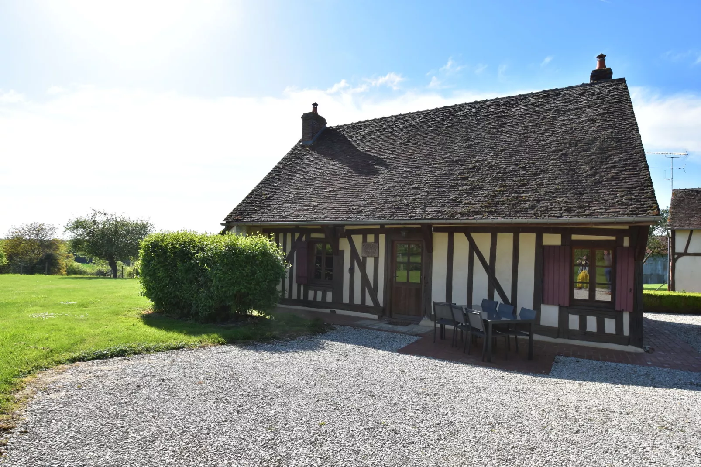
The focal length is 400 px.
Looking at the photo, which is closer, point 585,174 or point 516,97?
point 585,174

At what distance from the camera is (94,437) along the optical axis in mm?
3330

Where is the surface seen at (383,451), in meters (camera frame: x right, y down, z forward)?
(0.27, 1.79, 3.28)

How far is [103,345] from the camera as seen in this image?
19.9 ft

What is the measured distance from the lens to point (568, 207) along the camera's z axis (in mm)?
7414

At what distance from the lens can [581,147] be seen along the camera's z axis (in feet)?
28.7

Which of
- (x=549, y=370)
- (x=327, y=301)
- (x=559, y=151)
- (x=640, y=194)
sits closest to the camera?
(x=549, y=370)

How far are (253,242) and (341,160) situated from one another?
4.96 m

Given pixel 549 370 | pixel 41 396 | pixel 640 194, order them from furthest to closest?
pixel 640 194 → pixel 549 370 → pixel 41 396

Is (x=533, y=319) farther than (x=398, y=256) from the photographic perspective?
No

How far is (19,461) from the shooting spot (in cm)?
294

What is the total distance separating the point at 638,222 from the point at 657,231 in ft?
95.2

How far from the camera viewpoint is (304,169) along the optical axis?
13.1m

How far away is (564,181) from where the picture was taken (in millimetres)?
8102

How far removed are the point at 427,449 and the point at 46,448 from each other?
3.02 metres

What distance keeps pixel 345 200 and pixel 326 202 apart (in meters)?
0.62

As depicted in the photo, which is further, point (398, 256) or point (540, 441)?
point (398, 256)

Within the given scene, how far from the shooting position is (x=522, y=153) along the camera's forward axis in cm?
940

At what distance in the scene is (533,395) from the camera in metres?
4.75

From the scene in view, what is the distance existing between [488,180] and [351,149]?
5271 millimetres

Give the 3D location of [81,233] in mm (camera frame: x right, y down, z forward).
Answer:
(-20394, -17, 30438)

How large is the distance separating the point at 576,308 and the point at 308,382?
5477mm

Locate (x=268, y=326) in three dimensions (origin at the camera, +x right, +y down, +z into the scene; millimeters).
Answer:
(-1666, 1887, 8117)
